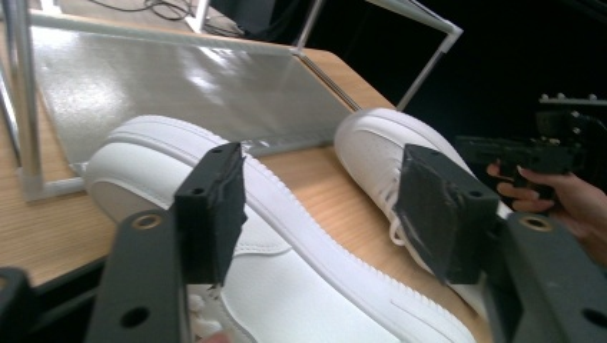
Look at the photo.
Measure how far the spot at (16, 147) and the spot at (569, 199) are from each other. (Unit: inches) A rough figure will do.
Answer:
about 22 inches
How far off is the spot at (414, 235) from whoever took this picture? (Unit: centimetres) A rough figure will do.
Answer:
about 10 centimetres
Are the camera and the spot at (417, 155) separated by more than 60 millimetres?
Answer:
yes
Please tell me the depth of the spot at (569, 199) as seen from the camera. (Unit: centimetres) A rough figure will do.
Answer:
about 37 centimetres
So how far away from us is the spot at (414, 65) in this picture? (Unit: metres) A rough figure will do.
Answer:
about 1.09 metres
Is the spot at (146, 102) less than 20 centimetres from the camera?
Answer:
no
